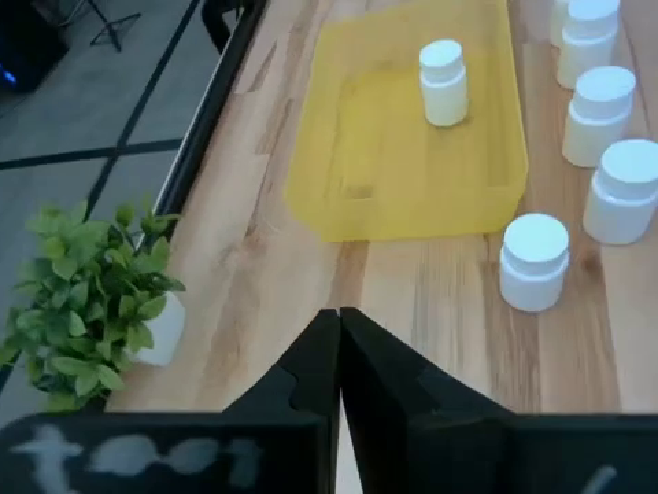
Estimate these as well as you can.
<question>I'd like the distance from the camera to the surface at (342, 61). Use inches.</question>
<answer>Approximately 20.2 in.</answer>
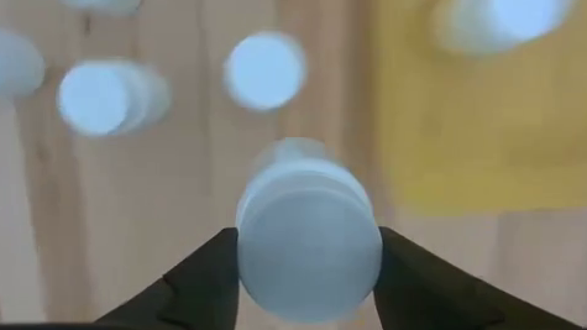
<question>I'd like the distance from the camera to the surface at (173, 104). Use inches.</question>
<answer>Approximately 10.4 in.</answer>
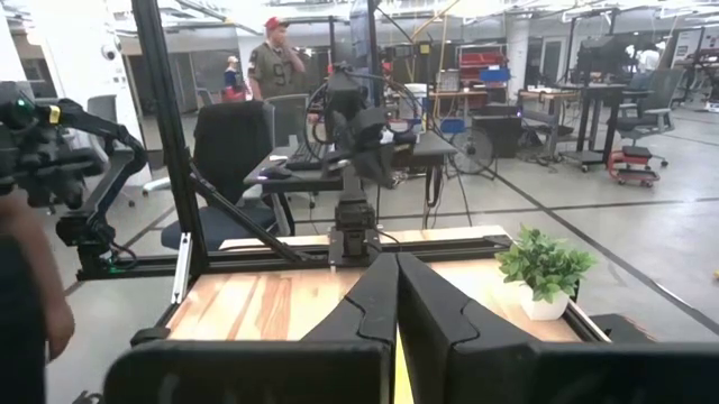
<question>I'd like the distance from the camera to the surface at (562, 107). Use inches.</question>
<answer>Approximately 174.8 in.</answer>
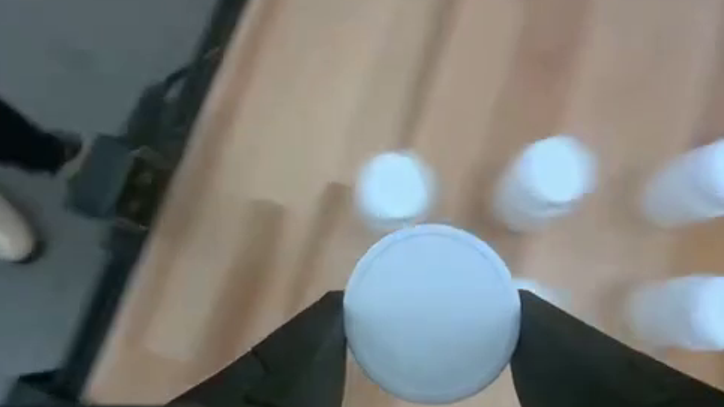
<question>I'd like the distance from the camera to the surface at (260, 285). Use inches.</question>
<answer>Approximately 11.9 in.</answer>
